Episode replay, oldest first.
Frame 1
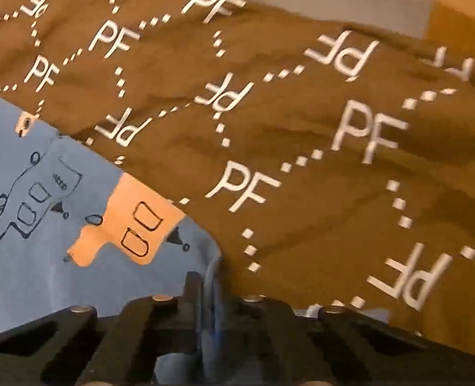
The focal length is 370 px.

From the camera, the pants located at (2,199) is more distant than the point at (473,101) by 8 cm.
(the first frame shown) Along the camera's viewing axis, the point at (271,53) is 22 cm out.
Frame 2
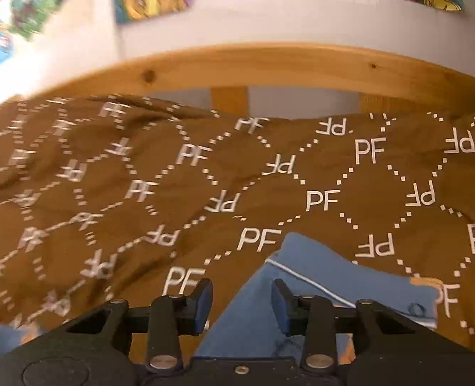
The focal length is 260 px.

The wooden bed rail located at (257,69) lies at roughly 30 cm from the camera.
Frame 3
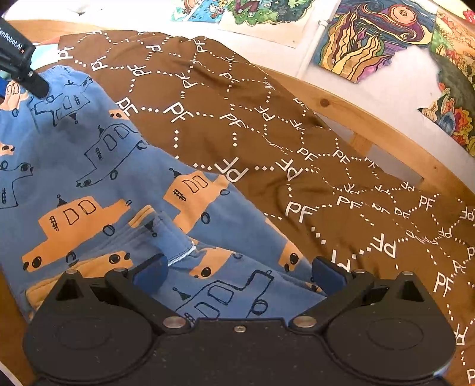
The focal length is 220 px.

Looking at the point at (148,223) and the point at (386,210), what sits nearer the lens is the point at (148,223).
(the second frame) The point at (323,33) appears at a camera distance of 31 cm.
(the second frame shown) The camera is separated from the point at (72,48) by 38 cm.
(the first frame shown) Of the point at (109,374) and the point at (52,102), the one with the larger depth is the point at (52,102).
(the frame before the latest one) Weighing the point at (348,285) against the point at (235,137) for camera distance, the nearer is the point at (348,285).
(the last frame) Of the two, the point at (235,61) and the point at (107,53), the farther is the point at (235,61).
